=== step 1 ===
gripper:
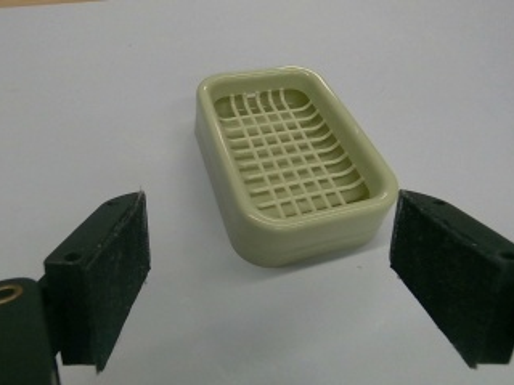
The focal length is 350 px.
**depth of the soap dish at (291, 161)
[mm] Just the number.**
207

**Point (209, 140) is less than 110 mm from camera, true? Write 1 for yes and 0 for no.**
0

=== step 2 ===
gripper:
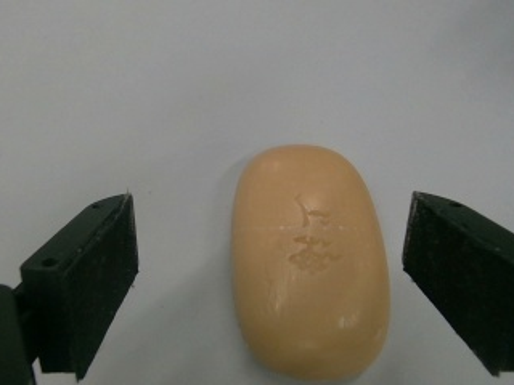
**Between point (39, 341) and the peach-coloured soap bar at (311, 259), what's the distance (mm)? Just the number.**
87

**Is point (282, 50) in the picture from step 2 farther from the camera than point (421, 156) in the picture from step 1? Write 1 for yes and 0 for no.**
0

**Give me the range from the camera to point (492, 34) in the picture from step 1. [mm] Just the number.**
365

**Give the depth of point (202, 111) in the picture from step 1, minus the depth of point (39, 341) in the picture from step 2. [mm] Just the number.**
138

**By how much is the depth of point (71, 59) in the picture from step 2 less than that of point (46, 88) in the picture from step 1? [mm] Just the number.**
47

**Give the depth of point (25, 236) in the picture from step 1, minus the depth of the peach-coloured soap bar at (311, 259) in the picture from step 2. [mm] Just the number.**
46

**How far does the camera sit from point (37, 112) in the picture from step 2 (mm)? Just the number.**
177

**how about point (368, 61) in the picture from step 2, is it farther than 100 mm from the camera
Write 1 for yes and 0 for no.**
1

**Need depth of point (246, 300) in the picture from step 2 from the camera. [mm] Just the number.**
122

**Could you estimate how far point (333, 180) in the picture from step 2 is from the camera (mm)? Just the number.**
143

